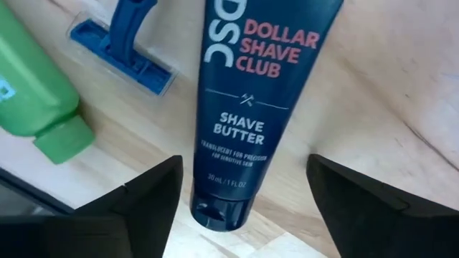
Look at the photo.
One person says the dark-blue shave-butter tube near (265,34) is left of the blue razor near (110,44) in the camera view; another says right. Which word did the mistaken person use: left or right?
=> left
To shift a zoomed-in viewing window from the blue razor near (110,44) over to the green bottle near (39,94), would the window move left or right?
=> left
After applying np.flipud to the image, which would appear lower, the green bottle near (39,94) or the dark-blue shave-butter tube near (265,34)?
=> the dark-blue shave-butter tube
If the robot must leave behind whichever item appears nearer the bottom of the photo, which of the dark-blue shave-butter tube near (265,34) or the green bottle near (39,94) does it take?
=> the dark-blue shave-butter tube
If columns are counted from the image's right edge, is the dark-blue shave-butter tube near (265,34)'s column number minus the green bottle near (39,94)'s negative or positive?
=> negative
